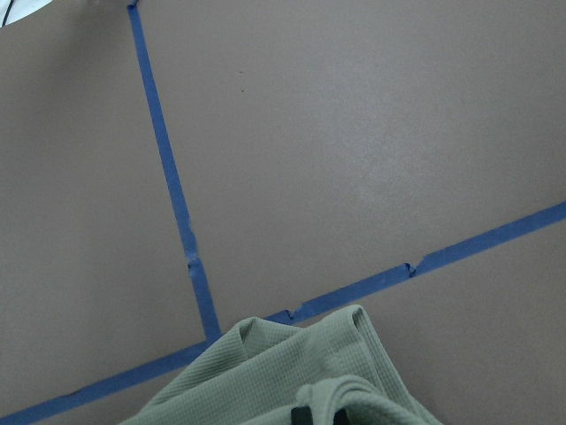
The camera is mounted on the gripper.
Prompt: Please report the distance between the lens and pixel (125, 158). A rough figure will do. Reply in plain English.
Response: About 0.33 m from the camera.

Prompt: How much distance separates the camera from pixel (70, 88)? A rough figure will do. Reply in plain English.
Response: Depth: 0.37 m.

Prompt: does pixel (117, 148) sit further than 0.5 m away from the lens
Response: nope

